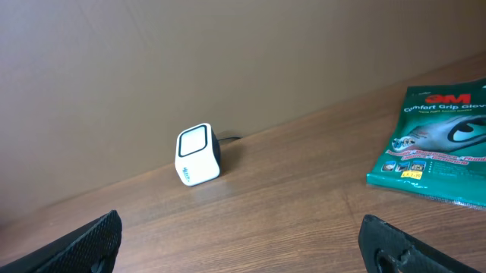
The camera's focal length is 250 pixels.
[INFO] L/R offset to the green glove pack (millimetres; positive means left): -240
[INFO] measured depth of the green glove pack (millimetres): 310
